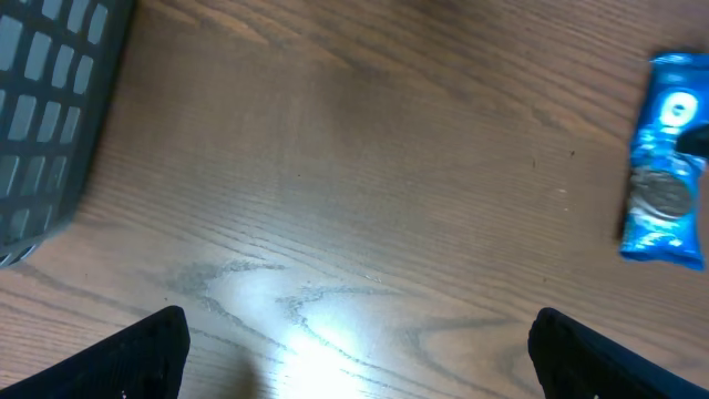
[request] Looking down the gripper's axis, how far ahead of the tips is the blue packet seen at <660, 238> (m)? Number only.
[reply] 0.211
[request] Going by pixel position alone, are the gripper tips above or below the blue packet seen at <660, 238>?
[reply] Below.
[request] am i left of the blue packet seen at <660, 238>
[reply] Yes.
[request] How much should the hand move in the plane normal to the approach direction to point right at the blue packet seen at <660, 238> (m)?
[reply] right by 0.282, down by 0.105
